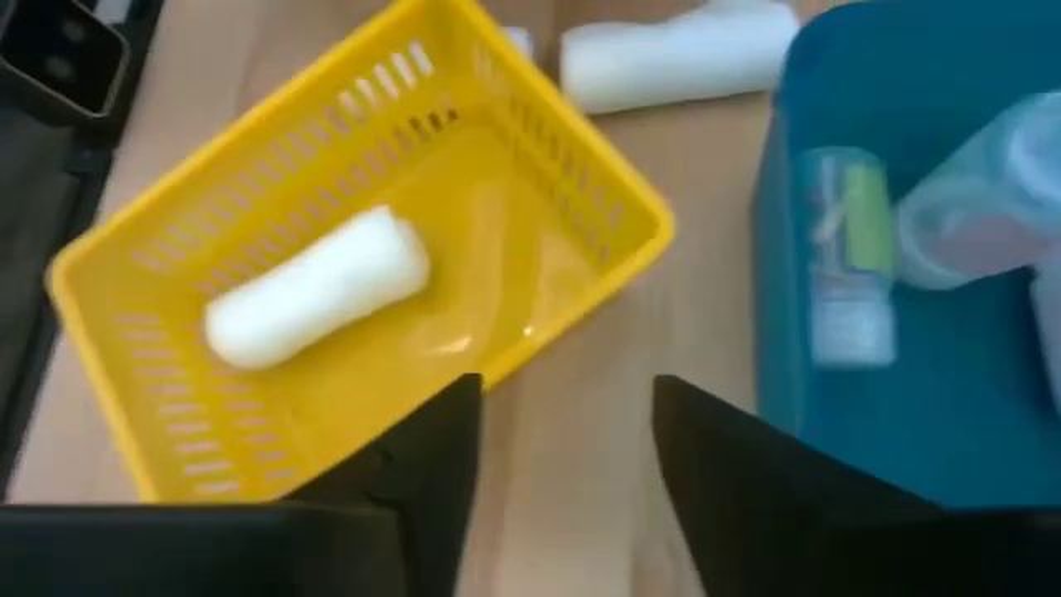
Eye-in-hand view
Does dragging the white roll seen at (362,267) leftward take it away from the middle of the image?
yes
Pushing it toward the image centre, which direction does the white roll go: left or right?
right
